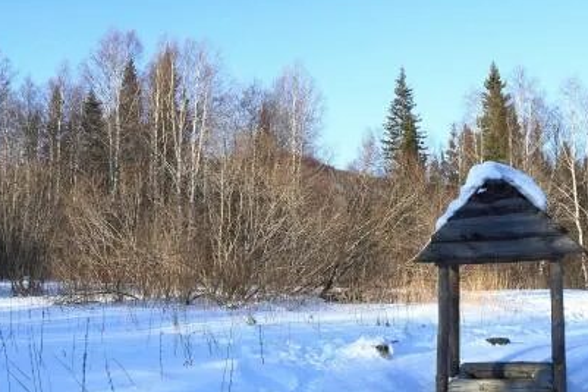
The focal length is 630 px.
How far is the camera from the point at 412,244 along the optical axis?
19.5 metres

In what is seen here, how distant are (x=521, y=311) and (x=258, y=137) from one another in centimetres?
893

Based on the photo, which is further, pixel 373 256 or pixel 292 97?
pixel 292 97

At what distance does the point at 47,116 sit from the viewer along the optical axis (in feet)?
120

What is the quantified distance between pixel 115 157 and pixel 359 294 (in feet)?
52.7

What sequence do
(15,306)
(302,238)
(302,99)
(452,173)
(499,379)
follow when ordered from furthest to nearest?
(452,173), (302,99), (302,238), (15,306), (499,379)

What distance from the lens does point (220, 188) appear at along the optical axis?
1690 centimetres

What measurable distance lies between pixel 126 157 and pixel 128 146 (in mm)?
1055

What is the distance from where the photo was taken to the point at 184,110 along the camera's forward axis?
26.6 meters

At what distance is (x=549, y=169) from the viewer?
37.3m

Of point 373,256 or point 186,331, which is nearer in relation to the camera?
point 186,331

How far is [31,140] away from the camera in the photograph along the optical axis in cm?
3595

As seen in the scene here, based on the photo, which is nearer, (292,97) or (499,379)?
(499,379)

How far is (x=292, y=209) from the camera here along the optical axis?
1580cm

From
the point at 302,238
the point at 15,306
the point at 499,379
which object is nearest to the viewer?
the point at 499,379

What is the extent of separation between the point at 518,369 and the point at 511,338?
247 cm

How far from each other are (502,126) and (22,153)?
27465 mm

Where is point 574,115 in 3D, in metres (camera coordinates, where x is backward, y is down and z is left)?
(-32.29, -3.96, -13.84)

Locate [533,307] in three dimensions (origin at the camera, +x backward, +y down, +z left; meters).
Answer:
(-13.18, 2.31, -4.92)

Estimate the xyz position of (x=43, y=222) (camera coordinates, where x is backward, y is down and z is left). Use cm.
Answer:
(-2025, 86, 821)

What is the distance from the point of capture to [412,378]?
7.27 metres

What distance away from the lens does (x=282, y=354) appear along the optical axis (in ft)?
23.9

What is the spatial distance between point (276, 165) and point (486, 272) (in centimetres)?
805
